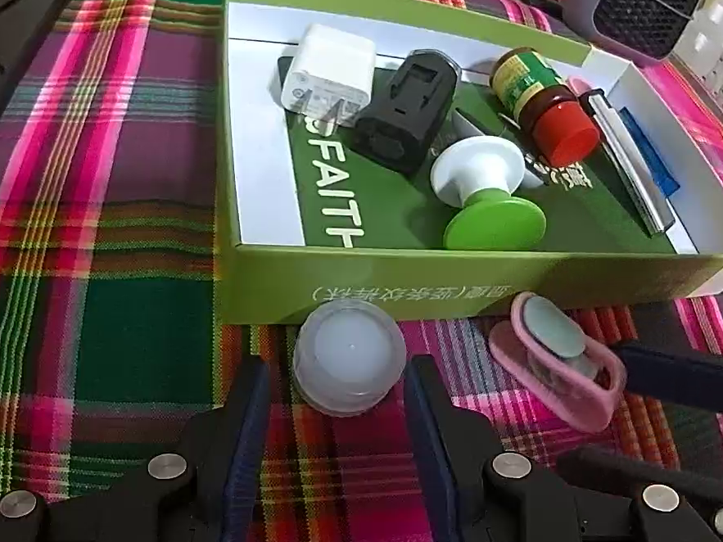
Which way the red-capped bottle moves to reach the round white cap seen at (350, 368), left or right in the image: left.
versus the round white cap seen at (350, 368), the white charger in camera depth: farther
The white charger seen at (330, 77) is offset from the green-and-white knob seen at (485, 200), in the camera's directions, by 45 mm left, 48 mm up and 37 mm forward.
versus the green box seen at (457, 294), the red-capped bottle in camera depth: farther
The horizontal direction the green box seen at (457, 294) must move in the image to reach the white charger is left.
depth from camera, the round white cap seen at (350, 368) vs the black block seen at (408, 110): closer
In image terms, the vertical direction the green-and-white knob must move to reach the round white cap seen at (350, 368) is down.
